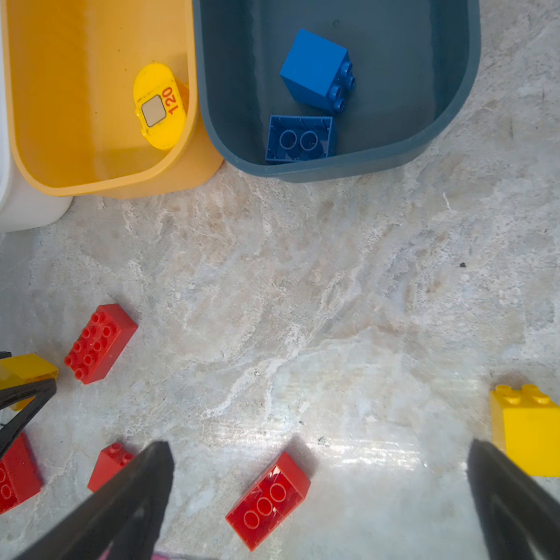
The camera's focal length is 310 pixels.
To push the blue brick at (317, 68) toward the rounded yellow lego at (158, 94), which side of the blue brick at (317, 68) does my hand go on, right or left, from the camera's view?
right
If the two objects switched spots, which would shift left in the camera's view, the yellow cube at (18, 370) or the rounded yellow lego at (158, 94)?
the rounded yellow lego
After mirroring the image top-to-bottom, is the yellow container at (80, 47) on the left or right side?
left
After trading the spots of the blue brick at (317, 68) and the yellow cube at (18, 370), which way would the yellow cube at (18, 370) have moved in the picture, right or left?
right
